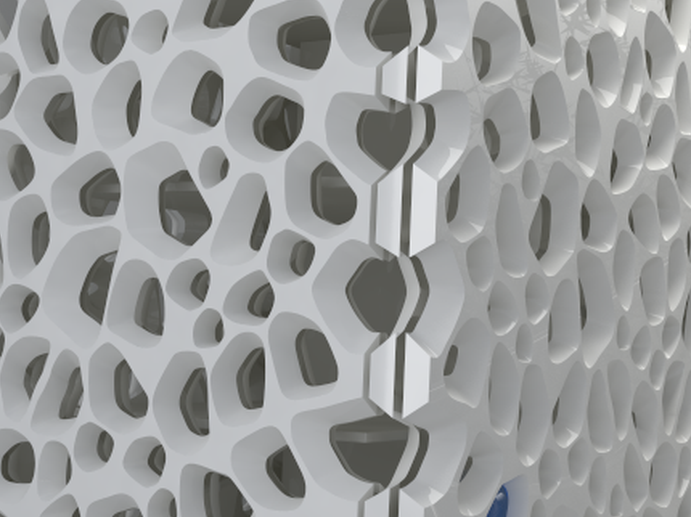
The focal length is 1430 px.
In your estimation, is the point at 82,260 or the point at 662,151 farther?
the point at 662,151

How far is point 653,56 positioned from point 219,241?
1.27m

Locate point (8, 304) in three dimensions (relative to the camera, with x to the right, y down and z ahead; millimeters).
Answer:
(-711, 97, 3018)

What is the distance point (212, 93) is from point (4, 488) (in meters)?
1.24

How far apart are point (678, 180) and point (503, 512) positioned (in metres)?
1.20

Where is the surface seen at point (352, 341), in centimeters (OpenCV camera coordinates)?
(1, 15, 253)

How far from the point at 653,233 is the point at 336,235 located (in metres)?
1.05

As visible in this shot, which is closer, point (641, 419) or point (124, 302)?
point (124, 302)

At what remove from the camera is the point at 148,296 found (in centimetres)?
291

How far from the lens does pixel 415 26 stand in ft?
8.49

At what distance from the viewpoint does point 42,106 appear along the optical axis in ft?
9.94

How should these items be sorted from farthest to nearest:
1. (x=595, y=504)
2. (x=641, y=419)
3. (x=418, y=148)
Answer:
(x=641, y=419), (x=595, y=504), (x=418, y=148)

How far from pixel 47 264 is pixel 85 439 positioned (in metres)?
0.37

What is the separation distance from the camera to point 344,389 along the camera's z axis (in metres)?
2.51

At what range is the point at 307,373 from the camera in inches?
104

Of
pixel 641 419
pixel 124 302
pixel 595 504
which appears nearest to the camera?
pixel 124 302

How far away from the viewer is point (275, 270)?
2.63 m

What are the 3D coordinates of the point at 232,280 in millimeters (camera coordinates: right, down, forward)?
(-212, 41, 2667)

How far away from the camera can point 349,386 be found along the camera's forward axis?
8.23 ft

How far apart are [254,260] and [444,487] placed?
547 millimetres

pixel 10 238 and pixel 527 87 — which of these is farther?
pixel 10 238

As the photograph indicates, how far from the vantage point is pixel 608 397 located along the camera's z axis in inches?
121

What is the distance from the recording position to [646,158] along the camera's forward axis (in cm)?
333
